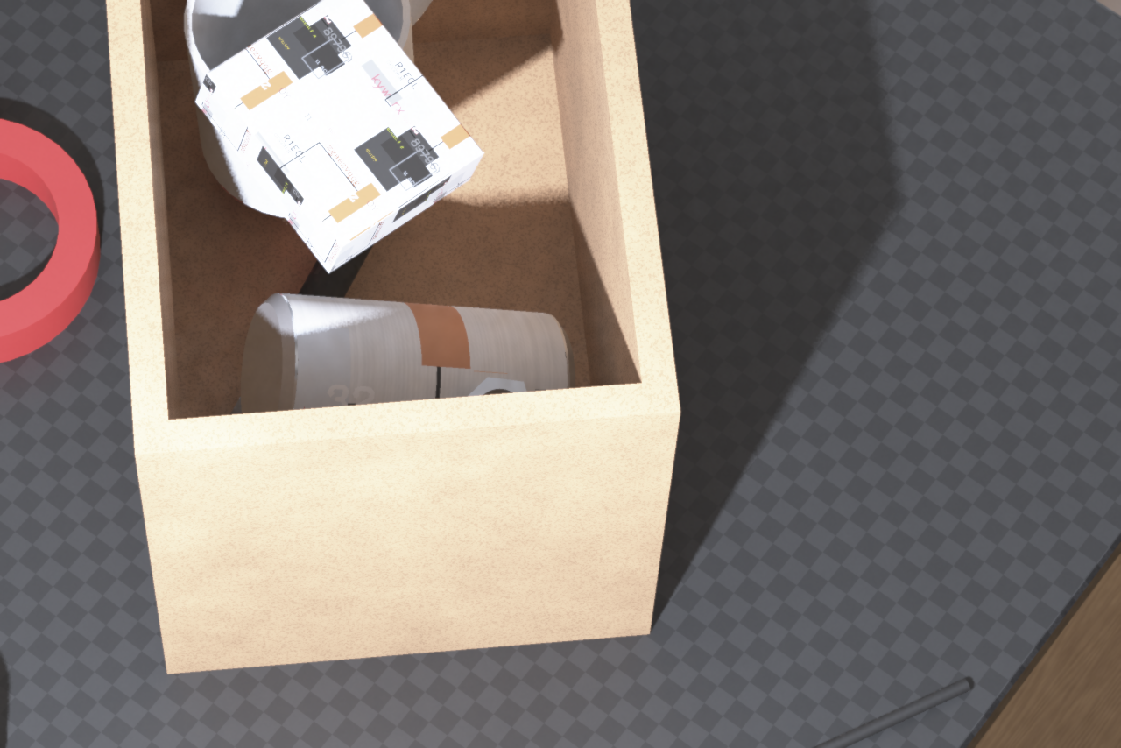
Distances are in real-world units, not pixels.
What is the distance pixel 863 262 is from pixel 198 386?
29.3cm

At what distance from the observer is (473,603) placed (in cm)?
167.7

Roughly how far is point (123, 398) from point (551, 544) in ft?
0.767

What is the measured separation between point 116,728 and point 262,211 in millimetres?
221

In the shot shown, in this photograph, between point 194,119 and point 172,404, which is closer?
point 172,404

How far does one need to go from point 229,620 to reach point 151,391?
6.71 inches

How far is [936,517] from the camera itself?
1.754 metres

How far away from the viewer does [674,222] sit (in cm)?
181.0

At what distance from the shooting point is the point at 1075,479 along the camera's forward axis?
1763 mm

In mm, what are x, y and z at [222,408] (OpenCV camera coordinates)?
(-143, 15, 1761)

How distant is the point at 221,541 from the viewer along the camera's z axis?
159.4 cm

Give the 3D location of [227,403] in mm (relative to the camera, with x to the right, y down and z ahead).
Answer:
(-141, 12, 1763)

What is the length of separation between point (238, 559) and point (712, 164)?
0.329 meters

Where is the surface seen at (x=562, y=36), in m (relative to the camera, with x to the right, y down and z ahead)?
(0.001, -0.144, 1.776)

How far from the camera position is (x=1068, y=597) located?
68.50 inches

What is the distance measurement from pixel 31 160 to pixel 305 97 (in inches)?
8.31

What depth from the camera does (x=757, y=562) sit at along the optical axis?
1.742 metres

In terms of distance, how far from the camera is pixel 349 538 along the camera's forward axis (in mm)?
1604

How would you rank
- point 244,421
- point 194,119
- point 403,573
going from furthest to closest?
1. point 194,119
2. point 403,573
3. point 244,421

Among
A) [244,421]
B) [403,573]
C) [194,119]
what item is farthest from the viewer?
[194,119]

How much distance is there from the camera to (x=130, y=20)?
159.1 cm

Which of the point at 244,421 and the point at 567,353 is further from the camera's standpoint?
the point at 567,353
